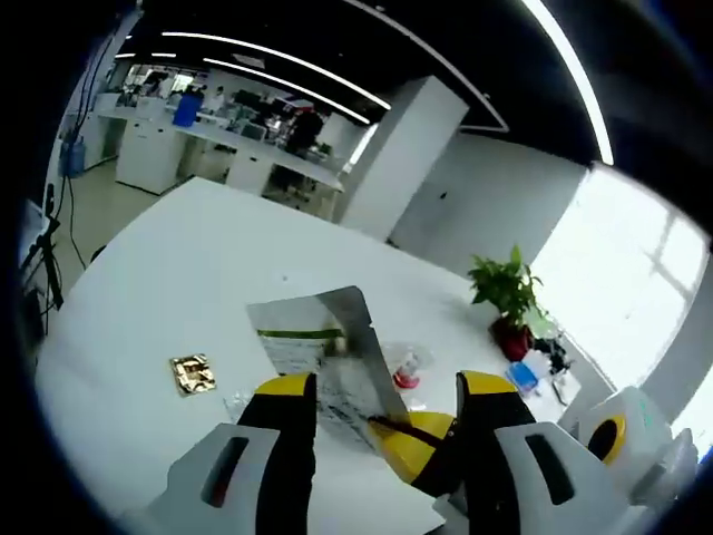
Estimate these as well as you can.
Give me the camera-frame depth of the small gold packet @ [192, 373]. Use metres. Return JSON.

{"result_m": 0.24}

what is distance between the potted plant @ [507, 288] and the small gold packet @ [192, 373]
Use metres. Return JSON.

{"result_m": 1.06}

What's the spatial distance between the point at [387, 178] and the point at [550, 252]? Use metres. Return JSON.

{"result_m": 2.00}

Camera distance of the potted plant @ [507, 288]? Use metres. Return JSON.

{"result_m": 0.90}

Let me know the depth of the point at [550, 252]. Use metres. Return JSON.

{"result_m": 1.89}

